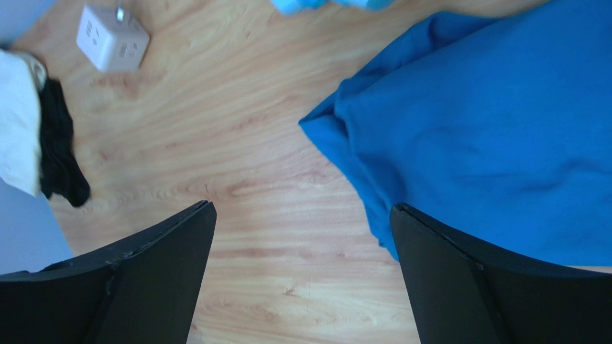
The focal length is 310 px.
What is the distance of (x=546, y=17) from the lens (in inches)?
7.67

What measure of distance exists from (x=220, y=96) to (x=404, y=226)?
1.025ft

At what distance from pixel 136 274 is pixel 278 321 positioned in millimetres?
425

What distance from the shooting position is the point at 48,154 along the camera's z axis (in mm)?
570

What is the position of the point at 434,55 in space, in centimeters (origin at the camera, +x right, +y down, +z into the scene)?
(10.1, -8.7, 23.2)

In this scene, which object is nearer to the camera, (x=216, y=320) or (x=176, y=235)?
(x=176, y=235)

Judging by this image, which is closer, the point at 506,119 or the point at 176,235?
the point at 176,235

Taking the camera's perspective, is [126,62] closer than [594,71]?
No

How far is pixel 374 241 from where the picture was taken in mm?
343

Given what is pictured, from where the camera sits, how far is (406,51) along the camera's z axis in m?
0.258

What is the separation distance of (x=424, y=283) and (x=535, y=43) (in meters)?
0.190

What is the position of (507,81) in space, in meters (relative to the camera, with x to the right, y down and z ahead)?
(0.144, -0.063, 0.214)

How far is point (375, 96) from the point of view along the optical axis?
0.815 ft

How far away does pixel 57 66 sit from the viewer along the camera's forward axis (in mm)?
519

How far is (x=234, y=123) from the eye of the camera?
38.3cm

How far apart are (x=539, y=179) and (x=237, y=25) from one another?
32.2cm

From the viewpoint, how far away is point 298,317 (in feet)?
1.429
